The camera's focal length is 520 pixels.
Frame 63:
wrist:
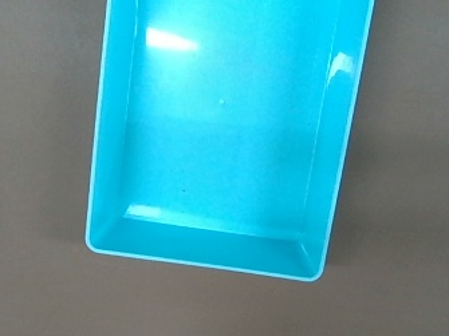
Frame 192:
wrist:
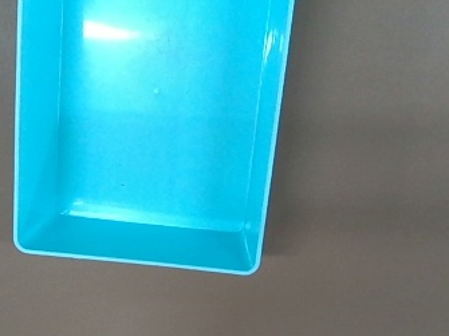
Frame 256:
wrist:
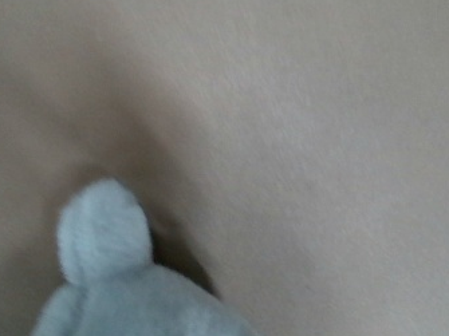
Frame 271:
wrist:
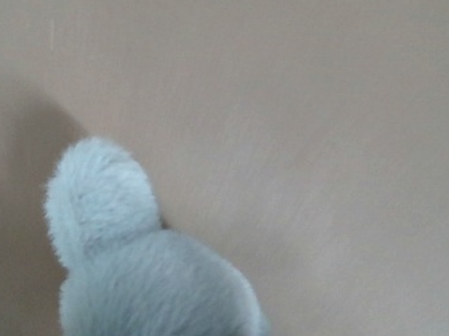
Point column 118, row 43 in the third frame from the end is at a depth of 55.8 centimeters.
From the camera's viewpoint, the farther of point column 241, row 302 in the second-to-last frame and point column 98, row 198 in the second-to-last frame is point column 241, row 302 in the second-to-last frame.
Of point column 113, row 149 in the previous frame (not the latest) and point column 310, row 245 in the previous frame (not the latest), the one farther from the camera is point column 310, row 245 in the previous frame (not the latest).
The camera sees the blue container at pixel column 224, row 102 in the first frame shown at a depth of 59.4 centimeters.
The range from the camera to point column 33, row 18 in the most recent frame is 16.6 centimeters.
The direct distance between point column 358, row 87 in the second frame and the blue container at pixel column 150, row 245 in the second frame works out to 28.2 centimeters.
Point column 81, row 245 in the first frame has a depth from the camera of 62.1 centimeters.
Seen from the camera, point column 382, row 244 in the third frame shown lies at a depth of 22.1 centimeters.
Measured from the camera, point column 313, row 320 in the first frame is 64.1 centimeters away.
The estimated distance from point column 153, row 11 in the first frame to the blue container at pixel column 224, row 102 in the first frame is 12.7 centimeters.
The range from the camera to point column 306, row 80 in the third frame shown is 18.2 centimeters.
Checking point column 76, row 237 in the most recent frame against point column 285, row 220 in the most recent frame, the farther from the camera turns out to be point column 285, row 220 in the most recent frame.
